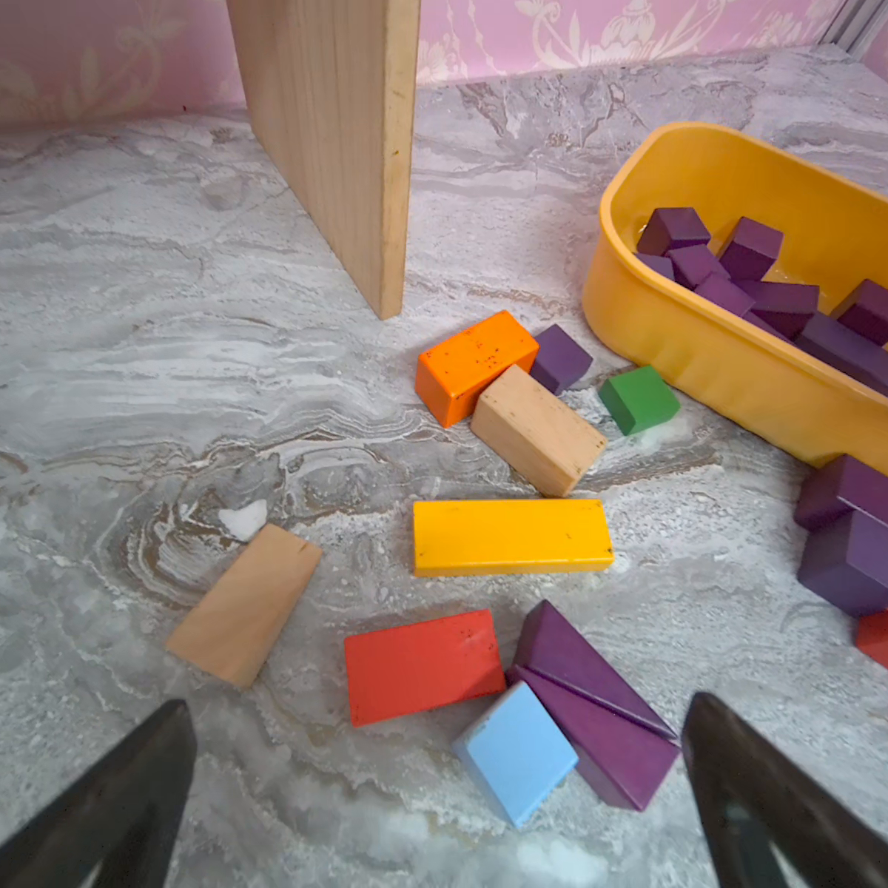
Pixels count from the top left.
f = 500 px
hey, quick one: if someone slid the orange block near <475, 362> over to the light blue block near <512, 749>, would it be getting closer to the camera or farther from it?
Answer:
Closer
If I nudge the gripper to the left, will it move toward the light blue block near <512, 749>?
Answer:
Nope
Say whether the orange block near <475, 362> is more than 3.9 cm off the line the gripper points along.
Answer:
Nope
